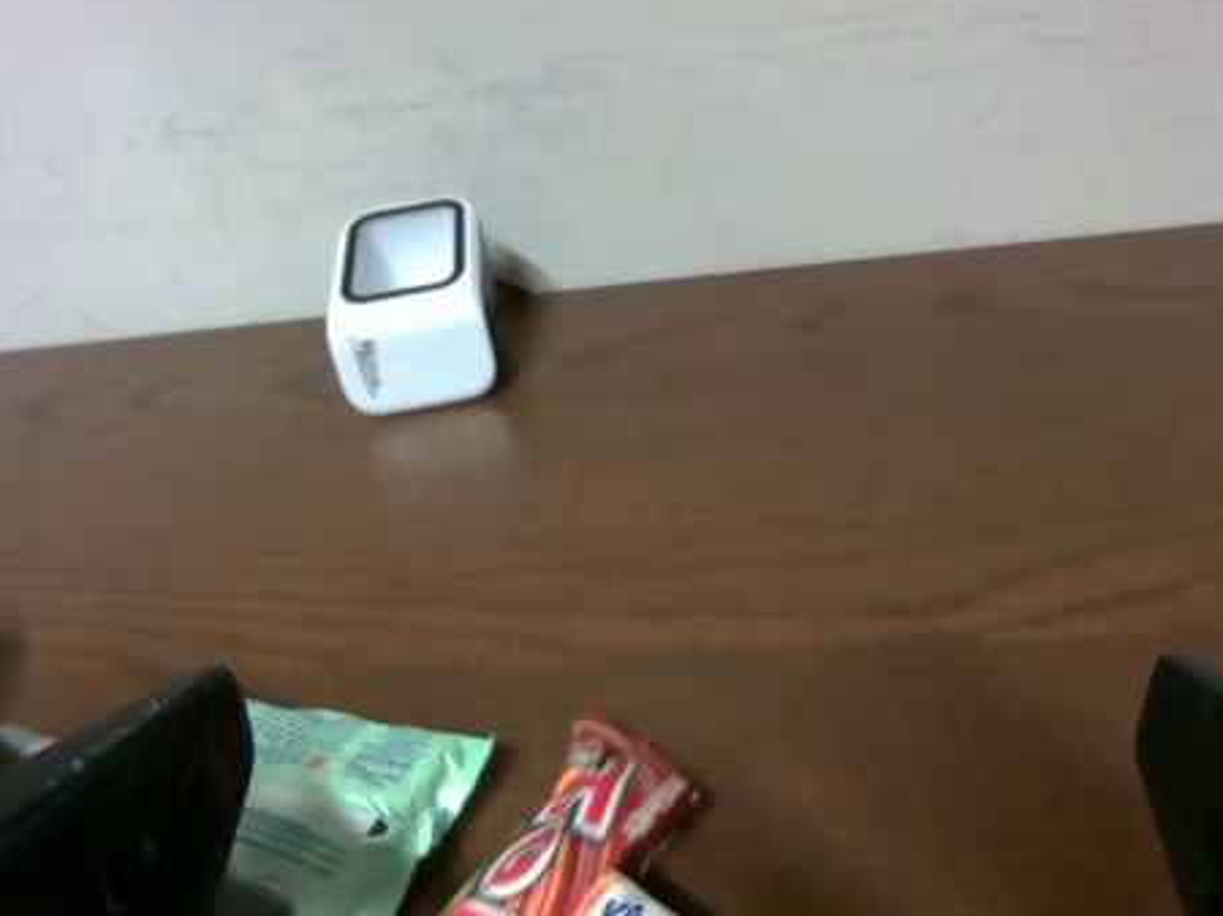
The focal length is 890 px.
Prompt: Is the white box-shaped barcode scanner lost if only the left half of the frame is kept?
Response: no

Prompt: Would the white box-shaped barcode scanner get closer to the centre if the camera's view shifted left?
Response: yes

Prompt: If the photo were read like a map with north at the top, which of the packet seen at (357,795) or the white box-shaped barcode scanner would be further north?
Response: the white box-shaped barcode scanner

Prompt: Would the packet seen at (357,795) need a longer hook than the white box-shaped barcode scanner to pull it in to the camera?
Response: no

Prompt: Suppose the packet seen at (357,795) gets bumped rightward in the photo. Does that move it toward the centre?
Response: yes

